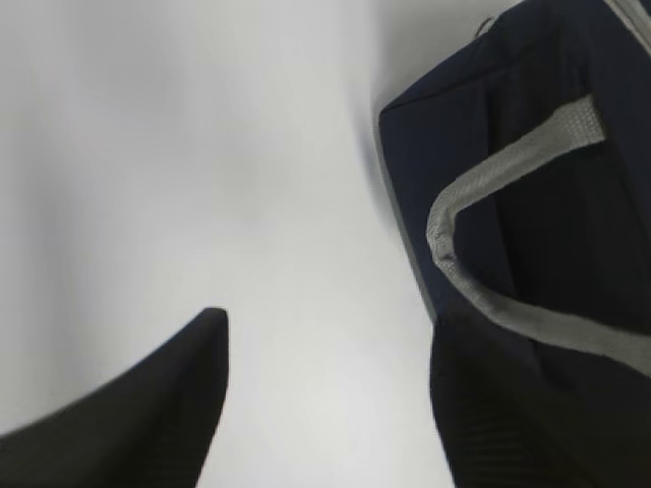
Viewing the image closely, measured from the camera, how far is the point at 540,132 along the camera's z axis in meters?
0.231

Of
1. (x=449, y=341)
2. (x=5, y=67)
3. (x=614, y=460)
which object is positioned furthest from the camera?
(x=5, y=67)

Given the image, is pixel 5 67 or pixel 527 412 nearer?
pixel 527 412

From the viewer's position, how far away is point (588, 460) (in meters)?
0.062

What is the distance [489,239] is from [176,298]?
0.742ft

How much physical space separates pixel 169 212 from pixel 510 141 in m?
0.241

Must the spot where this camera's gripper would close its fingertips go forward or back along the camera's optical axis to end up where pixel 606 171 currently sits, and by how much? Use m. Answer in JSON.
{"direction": "forward", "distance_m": 0.091}

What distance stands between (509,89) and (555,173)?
0.053m

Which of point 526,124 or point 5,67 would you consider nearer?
point 526,124

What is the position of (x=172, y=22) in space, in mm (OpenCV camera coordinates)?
(-114, -151, 373)

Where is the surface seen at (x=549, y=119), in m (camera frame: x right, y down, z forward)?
(0.101, -0.049, 0.229)

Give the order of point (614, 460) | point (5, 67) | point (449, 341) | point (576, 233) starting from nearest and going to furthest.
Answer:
1. point (614, 460)
2. point (449, 341)
3. point (576, 233)
4. point (5, 67)

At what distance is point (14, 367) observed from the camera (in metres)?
0.358

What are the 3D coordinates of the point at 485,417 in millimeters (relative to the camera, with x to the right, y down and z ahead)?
(28, 33, 88)

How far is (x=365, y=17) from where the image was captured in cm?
38.8

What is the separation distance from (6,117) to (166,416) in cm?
36.3

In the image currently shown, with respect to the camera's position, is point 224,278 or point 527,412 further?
point 224,278

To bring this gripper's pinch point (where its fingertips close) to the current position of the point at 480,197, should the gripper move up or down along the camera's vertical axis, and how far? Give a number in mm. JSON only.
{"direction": "up", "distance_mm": 47}

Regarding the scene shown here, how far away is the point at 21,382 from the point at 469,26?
0.428 metres

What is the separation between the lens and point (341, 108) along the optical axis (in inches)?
15.18

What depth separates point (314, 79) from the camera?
0.383 metres

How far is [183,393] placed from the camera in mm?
85

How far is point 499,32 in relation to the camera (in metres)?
0.269

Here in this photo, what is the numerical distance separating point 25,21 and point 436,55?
1.000 ft

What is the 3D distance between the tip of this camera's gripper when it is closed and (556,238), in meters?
0.163

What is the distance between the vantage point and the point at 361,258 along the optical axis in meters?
0.387

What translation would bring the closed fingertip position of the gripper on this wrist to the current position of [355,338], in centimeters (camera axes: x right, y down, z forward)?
(2.0, 5.4, 26.5)
